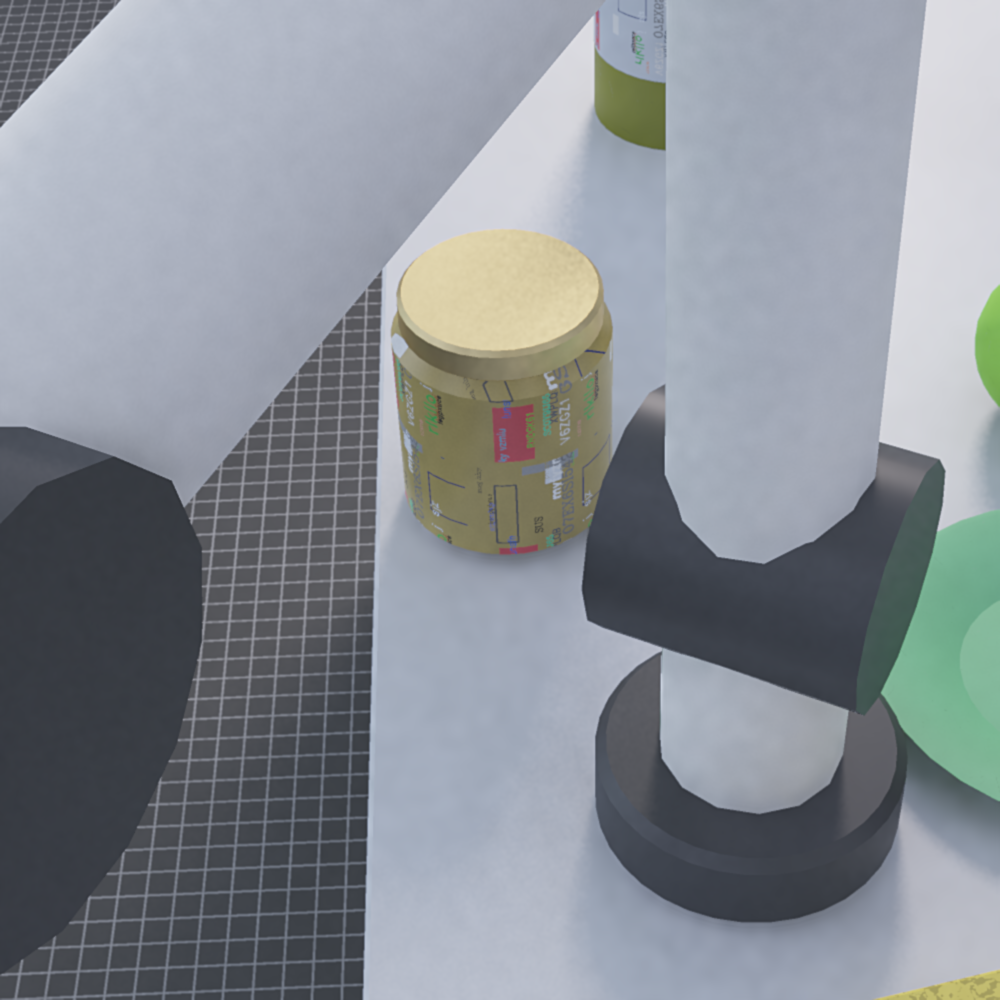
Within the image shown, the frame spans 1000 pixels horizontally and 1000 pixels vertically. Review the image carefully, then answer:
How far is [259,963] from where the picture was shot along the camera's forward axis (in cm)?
154.3

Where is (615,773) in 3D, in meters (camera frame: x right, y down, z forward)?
(0.040, 0.094, 0.698)

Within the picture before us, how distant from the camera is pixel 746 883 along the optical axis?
0.674 m

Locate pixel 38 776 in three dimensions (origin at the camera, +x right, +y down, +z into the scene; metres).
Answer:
(-0.069, 0.041, 0.303)

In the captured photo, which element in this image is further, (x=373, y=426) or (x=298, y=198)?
(x=373, y=426)

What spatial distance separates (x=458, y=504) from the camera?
2.642 feet

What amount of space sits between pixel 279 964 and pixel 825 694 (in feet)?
3.311

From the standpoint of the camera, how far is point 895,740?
70.5 centimetres

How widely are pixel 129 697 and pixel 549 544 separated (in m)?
0.504

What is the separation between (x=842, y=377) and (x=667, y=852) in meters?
0.201

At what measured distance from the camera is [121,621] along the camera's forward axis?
31.2 centimetres

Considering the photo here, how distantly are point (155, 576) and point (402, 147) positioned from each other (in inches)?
3.23

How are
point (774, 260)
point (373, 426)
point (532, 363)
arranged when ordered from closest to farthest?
point (774, 260)
point (532, 363)
point (373, 426)

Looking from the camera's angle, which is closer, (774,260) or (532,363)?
(774,260)

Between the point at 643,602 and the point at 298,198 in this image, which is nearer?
the point at 298,198

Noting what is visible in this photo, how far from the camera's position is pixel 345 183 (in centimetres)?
32.9

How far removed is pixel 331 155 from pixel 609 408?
19.12 inches

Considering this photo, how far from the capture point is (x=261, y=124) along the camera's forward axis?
321 mm

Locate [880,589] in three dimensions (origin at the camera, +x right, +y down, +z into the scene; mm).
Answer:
(111, 26, 590)

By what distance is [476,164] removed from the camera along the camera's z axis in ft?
3.378

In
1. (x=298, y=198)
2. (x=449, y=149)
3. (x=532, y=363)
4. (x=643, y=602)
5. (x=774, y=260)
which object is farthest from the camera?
(x=532, y=363)

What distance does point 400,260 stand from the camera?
973mm

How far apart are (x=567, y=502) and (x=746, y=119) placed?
333mm
